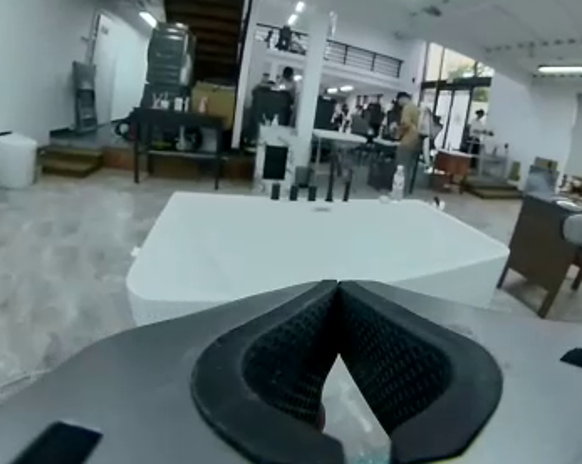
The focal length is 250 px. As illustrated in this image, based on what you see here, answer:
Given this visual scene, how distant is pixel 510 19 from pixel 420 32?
1436 mm

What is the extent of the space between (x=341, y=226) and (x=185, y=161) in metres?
2.731

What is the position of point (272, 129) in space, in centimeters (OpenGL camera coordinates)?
(-23.8, 116.2, -277.3)

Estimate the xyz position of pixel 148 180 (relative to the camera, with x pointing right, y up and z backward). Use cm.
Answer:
(-173.7, 54.7, -291.1)

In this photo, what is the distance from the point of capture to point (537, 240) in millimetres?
1255

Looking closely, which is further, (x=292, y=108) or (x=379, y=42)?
(x=379, y=42)

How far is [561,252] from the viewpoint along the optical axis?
1099 millimetres

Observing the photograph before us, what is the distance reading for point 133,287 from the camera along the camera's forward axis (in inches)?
24.45

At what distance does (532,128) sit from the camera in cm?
370.7

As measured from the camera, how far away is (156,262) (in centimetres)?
73.4

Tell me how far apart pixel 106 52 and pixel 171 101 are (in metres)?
2.598

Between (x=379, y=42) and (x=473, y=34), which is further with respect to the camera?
(x=379, y=42)

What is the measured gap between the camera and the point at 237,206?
3.880 feet

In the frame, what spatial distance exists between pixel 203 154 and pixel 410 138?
2636 millimetres

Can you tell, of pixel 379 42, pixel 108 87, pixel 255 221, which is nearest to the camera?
pixel 255 221

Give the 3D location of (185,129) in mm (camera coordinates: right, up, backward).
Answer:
(-1337, 1186, -2886)

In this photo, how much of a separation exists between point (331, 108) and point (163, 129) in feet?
7.753

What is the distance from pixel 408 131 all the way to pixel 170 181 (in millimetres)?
3110

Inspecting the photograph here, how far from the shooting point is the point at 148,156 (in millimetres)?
3002

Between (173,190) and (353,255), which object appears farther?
(173,190)

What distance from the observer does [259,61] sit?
3.708 metres

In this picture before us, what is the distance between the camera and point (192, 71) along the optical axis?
3.125 meters

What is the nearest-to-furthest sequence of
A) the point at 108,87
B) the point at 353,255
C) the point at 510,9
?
the point at 353,255, the point at 510,9, the point at 108,87
